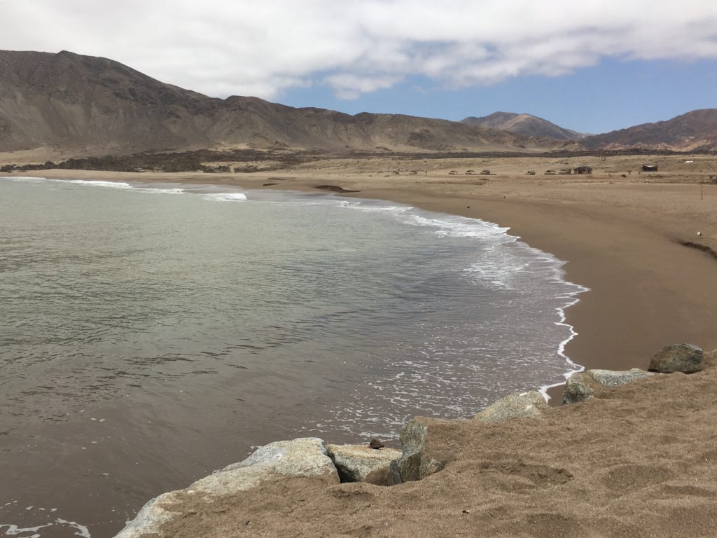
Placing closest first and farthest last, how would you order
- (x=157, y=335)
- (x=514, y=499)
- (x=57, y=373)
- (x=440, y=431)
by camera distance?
(x=514, y=499) → (x=440, y=431) → (x=57, y=373) → (x=157, y=335)

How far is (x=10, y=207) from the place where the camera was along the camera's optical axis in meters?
32.2

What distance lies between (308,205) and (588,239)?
66.7 feet

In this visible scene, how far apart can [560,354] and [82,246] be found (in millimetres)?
16401

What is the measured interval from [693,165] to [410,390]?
48.5 m

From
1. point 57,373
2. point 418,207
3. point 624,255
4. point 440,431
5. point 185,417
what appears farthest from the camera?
point 418,207

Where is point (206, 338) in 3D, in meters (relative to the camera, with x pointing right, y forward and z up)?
(-2.60, 9.17, -1.20)

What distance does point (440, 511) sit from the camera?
3771 mm

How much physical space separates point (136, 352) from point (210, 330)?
1.38 meters

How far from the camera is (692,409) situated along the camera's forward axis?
5.12 meters

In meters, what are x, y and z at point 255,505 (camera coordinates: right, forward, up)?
(-0.81, 4.20, -1.86)

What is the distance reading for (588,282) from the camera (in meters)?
12.8

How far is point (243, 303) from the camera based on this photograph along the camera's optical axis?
11.4 meters

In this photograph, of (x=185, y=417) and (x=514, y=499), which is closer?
(x=514, y=499)

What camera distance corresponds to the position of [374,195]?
135 feet

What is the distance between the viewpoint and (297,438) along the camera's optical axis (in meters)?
5.67

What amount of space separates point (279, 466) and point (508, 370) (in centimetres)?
422

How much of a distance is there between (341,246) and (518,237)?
22.9 feet

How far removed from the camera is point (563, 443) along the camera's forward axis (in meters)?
4.71

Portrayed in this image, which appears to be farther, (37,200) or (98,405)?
(37,200)

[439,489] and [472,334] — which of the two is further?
[472,334]

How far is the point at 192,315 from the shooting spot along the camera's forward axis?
1048cm

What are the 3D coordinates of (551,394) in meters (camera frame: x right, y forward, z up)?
(2.53, 7.00, -1.65)
